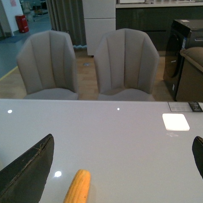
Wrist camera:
Pointing the fingers straight at the corn seen at (78, 186) calls for a shift of 78 mm to the left and 284 mm down.
Looking down the gripper's axis, the fingertips are behind the corn seen at (78, 186) by 158 mm.
